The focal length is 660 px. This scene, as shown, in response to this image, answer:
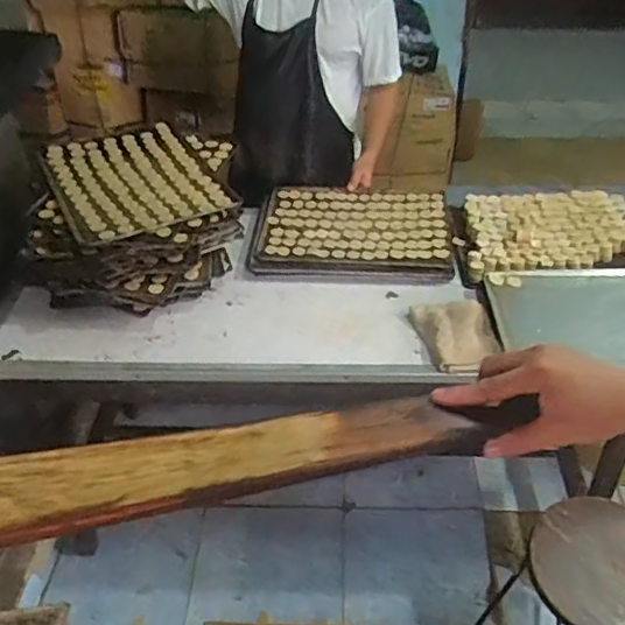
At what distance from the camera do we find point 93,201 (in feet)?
4.636

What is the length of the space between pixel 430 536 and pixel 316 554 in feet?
1.067

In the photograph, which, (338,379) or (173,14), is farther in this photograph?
(173,14)

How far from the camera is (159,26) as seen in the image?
2.597 metres

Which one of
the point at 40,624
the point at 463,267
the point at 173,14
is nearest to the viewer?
the point at 40,624

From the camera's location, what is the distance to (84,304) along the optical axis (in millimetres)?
1473

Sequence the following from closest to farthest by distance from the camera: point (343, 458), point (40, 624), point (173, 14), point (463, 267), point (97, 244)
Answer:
point (343, 458)
point (40, 624)
point (97, 244)
point (463, 267)
point (173, 14)

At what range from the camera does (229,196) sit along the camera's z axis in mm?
1421

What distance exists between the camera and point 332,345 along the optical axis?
1.374 meters

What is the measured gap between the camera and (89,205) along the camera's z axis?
55.03 inches

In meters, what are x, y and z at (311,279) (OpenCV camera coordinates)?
(-0.001, -0.078, 1.549)

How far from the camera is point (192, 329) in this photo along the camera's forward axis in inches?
55.87

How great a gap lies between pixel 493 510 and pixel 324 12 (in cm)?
147.3

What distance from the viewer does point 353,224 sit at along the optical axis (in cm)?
167.3

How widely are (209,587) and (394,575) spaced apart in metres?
0.506

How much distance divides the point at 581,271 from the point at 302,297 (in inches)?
25.34

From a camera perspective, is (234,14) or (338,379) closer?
(338,379)

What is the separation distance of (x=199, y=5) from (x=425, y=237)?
3.140 ft

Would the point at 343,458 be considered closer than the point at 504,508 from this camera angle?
Yes

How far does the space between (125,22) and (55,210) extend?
1581 mm

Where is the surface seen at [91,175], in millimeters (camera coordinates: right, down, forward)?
(-504, -312, 1495)

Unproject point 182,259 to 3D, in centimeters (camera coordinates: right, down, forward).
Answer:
(-27.1, -11.1, 136.9)

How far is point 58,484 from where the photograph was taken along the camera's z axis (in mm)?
493
